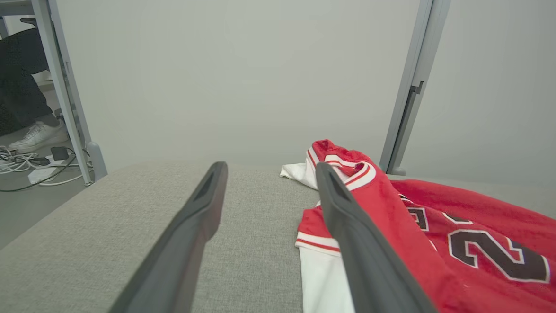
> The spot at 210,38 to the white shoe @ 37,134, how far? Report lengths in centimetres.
The actual distance between the spot at 210,38 and the white shoe @ 37,134 is close to 128.1 centimetres.
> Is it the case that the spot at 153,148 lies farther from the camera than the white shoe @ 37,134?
no
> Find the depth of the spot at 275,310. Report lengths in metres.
The camera is separated from the spot at 275,310 by 0.193 metres.
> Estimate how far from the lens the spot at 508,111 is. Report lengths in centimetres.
The range from the camera to the spot at 508,111 is 60.5 centimetres.
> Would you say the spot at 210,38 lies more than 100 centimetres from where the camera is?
no
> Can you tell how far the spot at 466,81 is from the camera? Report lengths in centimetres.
In camera coordinates, the spot at 466,81 has a depth of 58.6 centimetres.
